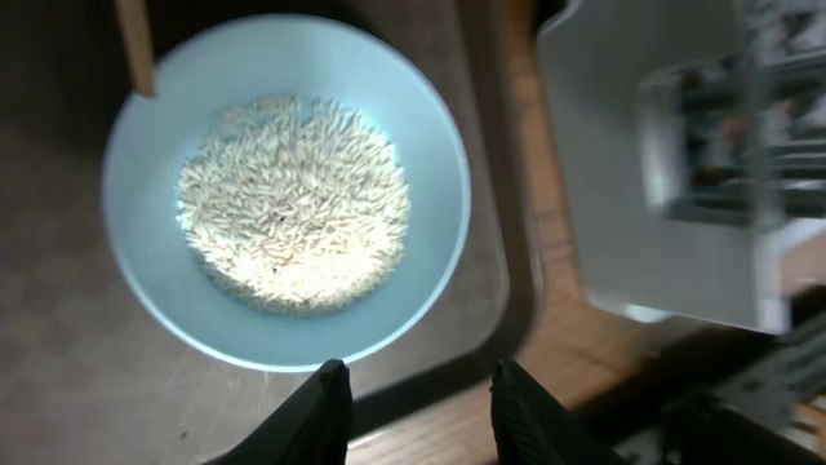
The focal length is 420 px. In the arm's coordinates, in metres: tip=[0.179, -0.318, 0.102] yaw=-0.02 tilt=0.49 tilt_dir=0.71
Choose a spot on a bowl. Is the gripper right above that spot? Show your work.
Bowl: at (307, 57)
Spot straight below the gripper: (334, 285)
Gap right in the image ≈ -0.012 m
Gap up in the image ≈ 0.089 m
Image right, in the arm's axes = (cos(yaw), sin(yaw)) = (cos(-0.02), sin(-0.02)) = (1.000, -0.020)
Image up, in the arm's axes = (-sin(yaw), cos(yaw)) = (0.020, 1.000)
Move = gap right × image right + gap up × image up = -0.012 × (1.000, -0.020) + 0.089 × (0.020, 1.000) = (-0.010, 0.089) m
Goal = tip + move = (0.179, -0.318) + (-0.010, 0.089) = (0.169, -0.229) m
Distance to move = √((-0.010)² + 0.089²) = 0.090 m
Lined up (within 0.02 m)? 0.090 ≥ 0.02, so no
